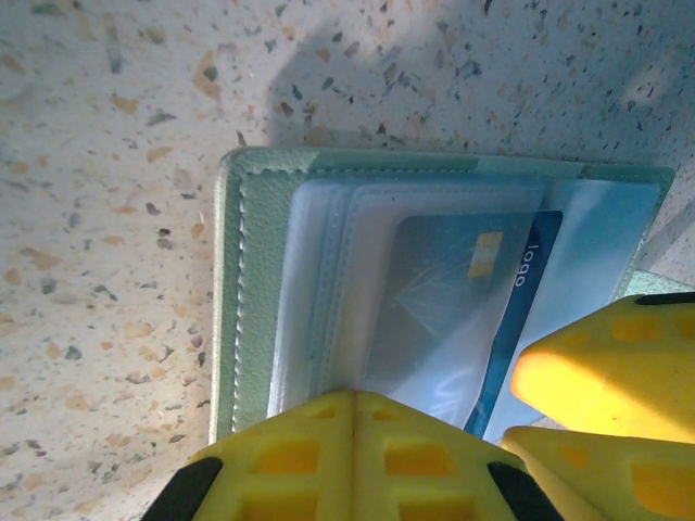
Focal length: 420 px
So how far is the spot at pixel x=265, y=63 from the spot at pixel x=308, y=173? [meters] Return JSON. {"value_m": 0.018}
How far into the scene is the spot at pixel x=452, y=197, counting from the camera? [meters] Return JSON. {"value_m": 0.088}
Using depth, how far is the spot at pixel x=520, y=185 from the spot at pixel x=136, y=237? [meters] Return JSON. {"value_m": 0.083}
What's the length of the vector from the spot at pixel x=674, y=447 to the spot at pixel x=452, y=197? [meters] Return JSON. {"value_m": 0.060}
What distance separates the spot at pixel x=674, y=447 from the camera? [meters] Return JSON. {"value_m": 0.072}
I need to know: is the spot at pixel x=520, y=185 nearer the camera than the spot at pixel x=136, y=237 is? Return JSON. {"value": false}
